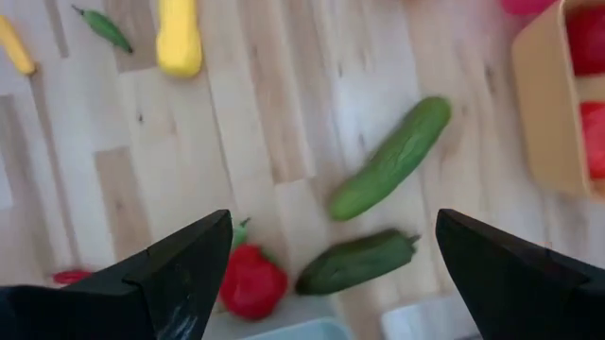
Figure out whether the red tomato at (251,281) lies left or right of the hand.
left
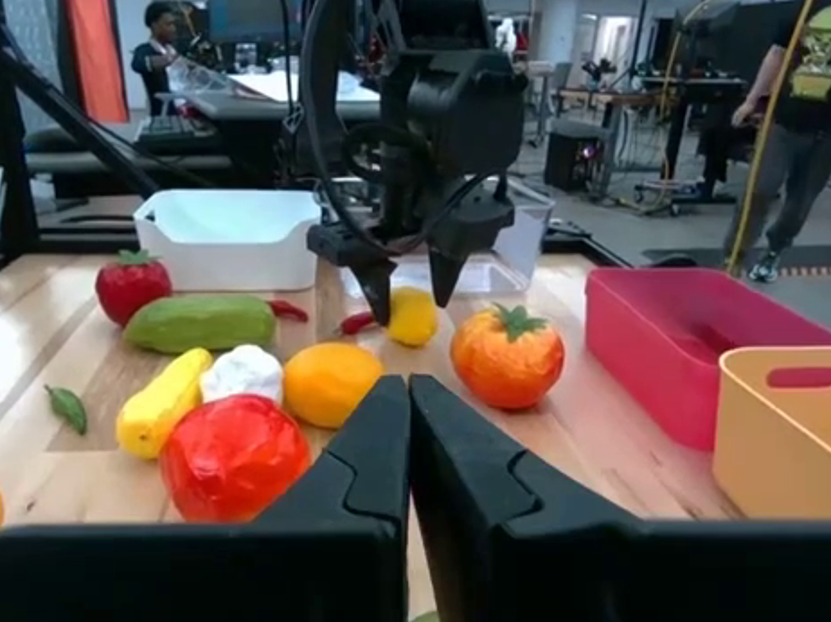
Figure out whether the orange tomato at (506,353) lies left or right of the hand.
right
